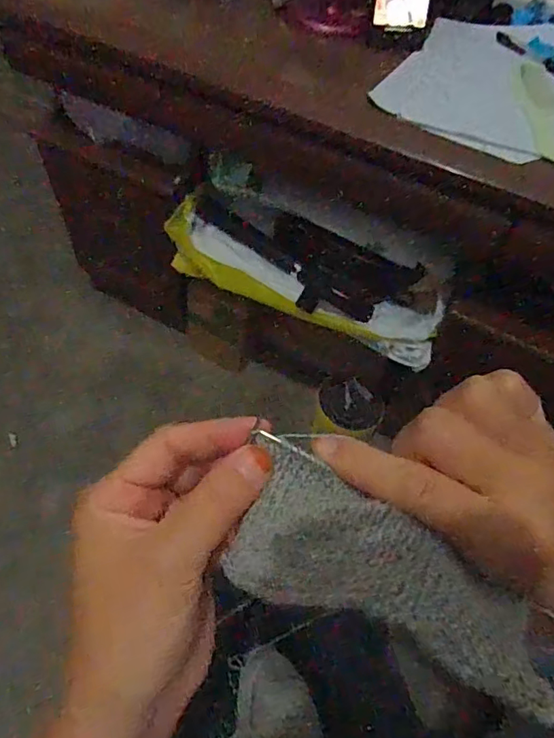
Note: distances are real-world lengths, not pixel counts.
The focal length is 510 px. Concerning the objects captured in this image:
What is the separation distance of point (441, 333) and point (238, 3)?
1.879 ft

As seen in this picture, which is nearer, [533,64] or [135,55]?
[533,64]

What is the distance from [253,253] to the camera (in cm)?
87.2

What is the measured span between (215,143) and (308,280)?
0.897 feet

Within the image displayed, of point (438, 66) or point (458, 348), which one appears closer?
point (438, 66)

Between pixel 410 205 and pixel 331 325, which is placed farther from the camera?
pixel 331 325

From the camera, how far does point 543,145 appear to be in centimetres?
59.4

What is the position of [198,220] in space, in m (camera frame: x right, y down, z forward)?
(-0.137, -0.256, 0.873)

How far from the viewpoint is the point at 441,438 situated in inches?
7.73

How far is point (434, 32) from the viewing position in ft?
2.35

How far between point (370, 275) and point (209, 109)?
372 millimetres

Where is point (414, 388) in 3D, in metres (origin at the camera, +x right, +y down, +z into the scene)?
(0.217, 0.031, 0.846)

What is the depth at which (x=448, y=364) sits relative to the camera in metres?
0.82

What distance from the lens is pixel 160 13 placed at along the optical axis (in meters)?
0.76

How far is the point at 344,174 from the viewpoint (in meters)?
0.79

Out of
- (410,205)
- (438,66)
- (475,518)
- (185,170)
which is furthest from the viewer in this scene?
(185,170)

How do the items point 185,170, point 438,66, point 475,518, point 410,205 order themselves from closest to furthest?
point 475,518 → point 438,66 → point 410,205 → point 185,170

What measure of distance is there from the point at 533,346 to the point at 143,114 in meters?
0.70

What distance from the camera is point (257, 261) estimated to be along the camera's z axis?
0.87 metres

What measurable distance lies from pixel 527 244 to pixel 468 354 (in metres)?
0.18

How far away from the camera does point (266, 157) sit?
32.36 inches

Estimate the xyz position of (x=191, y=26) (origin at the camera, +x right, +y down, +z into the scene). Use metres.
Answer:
(-0.131, -0.521, 0.763)

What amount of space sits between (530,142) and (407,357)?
0.34m
